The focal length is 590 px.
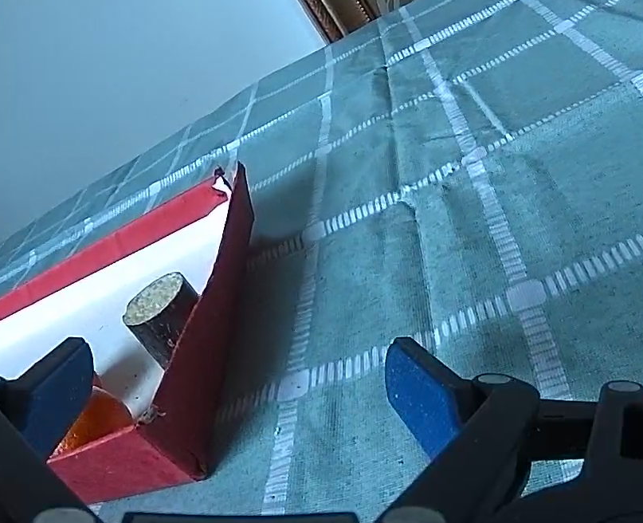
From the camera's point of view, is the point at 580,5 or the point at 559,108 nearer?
the point at 559,108

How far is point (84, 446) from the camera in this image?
0.193 meters

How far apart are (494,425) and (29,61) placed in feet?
3.038

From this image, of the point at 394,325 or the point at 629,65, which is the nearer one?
the point at 394,325

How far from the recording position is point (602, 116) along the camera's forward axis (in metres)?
0.238

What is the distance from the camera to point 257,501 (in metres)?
0.178

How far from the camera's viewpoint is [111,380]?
0.288 metres

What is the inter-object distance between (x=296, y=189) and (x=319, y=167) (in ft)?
0.072

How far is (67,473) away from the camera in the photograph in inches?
7.82

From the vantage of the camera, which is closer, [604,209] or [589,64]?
[604,209]

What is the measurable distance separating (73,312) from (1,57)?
0.637 m

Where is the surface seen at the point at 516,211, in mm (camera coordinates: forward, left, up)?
(225, -77, 18)

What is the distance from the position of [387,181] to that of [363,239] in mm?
45

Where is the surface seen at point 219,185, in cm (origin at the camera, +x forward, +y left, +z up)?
(33.9, 5.9, 4.4)

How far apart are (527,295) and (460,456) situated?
0.406ft

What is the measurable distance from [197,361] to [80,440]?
0.056m

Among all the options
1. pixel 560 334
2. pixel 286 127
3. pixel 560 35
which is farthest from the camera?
pixel 286 127

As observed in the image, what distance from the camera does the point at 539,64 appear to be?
1.015ft

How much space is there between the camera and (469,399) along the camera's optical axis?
0.337ft

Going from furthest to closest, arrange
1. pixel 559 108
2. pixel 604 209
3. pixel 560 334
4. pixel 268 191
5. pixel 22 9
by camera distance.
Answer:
pixel 22 9
pixel 268 191
pixel 559 108
pixel 604 209
pixel 560 334

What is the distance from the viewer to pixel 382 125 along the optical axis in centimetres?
36.1

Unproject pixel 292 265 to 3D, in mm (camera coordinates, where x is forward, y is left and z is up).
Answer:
(288, 14, -2)

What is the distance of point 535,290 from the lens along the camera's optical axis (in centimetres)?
18.8
